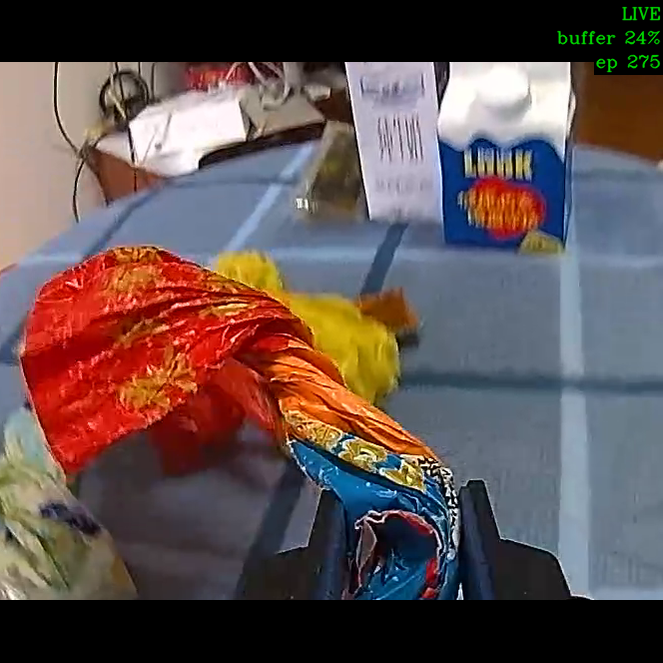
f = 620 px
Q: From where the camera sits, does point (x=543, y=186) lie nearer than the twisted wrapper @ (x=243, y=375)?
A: no
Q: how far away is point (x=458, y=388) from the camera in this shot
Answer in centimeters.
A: 26
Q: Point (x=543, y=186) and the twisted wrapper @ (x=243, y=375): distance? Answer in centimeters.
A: 24
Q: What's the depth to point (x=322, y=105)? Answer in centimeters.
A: 138
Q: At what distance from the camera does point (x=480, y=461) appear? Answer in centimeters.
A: 23
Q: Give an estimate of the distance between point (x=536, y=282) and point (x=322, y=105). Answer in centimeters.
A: 119
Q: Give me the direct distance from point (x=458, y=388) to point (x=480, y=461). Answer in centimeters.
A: 4
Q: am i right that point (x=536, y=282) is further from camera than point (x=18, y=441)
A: yes
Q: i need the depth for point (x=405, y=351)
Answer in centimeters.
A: 29
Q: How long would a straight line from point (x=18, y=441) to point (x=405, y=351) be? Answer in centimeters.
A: 18
